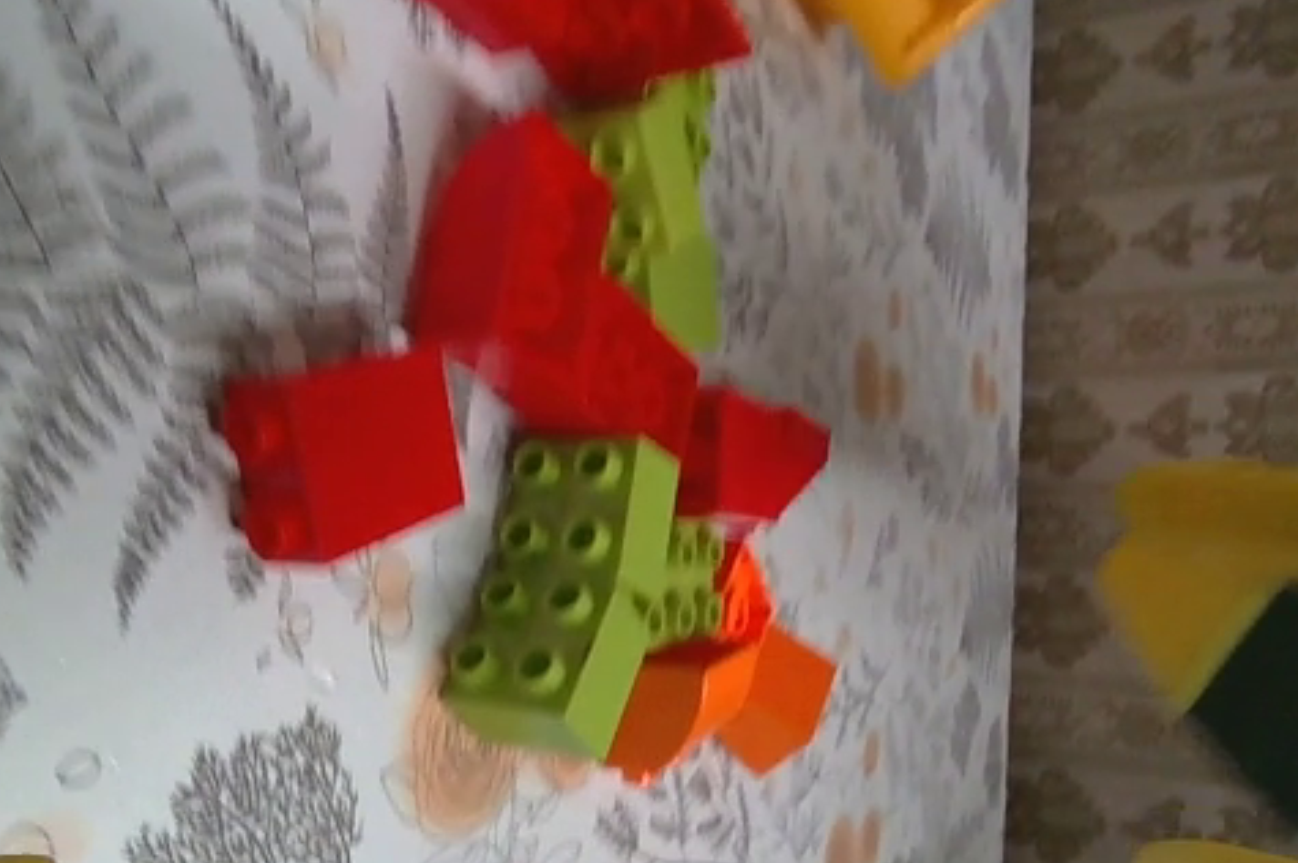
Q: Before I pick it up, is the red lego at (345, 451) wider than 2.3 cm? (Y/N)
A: Y.
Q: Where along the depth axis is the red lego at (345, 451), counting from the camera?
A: 0.175 m.
